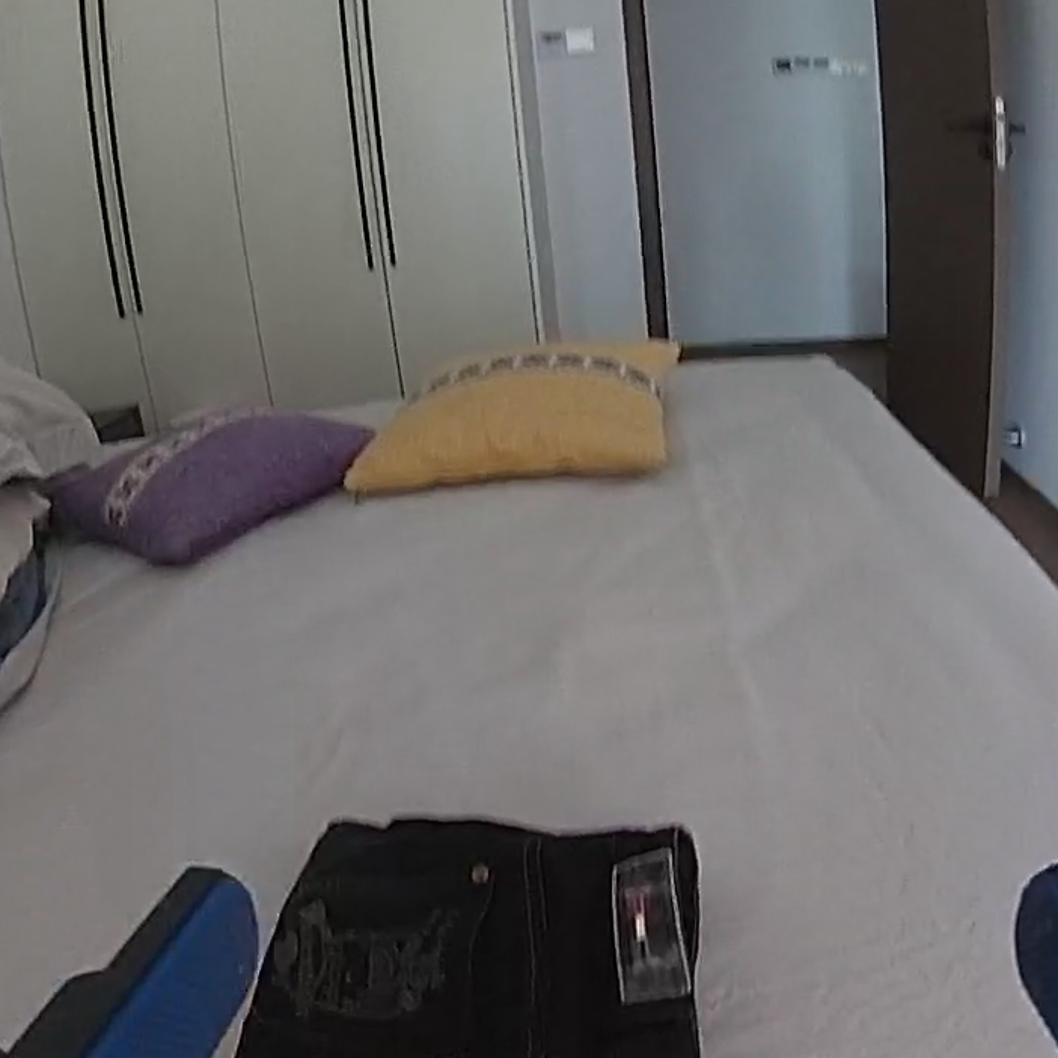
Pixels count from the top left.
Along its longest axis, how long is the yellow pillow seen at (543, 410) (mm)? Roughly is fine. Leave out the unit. 342
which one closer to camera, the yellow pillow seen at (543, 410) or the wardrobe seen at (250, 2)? yellow pillow
